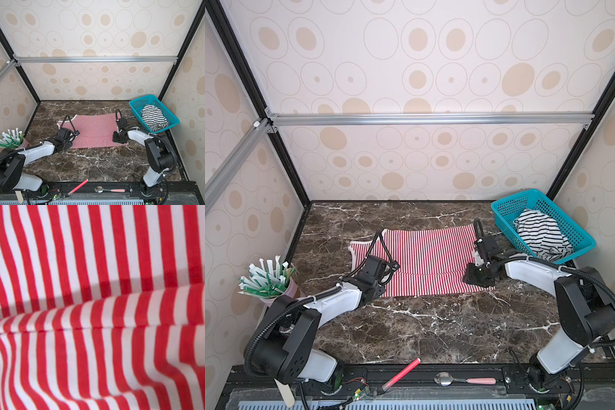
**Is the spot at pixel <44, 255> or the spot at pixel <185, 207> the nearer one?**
the spot at pixel <185, 207>

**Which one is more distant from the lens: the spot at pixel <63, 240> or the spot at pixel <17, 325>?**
the spot at pixel <17, 325>

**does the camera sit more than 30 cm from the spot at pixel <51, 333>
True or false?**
false

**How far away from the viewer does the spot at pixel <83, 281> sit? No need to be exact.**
~12 cm

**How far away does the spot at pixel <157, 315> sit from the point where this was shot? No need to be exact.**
~10 cm

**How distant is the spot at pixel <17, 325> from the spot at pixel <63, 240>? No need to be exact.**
~5 cm

